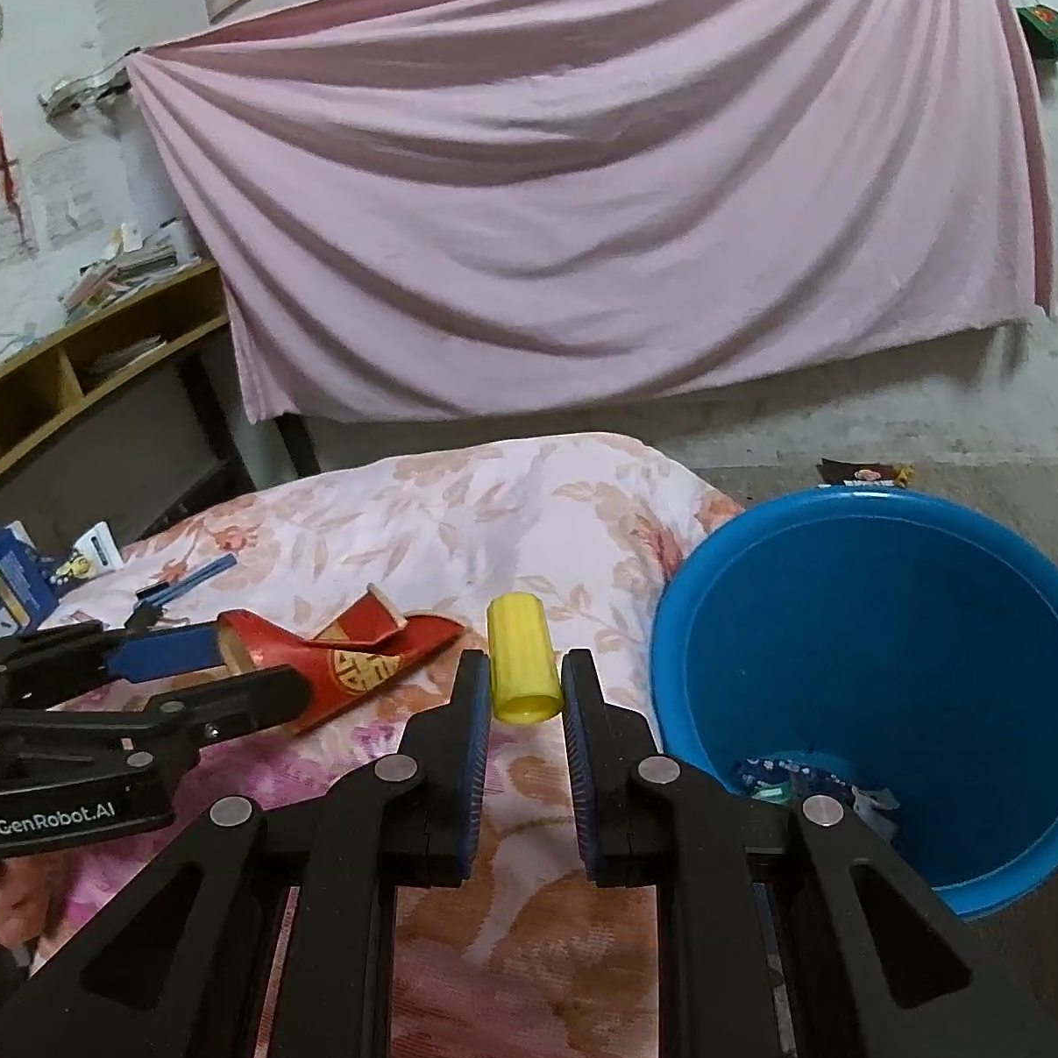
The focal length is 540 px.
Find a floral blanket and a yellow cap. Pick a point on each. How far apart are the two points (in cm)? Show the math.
Floral blanket: pixel (524, 971), depth: about 10.5 cm
Yellow cap: pixel (520, 643), depth: about 11.7 cm
Offset across the image: about 9.0 cm
Depth offset = 11.7 - 10.5 = 1.2 cm
Distance = sqrt(offset across the image^2 + depth offset^2) = sqrt(9.0^2 + 1.2^2) = 9.1 cm
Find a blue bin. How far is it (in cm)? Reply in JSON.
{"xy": [880, 635], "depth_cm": 32.0}
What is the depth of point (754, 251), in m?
0.795
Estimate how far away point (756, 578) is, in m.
0.301
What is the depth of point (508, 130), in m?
0.772
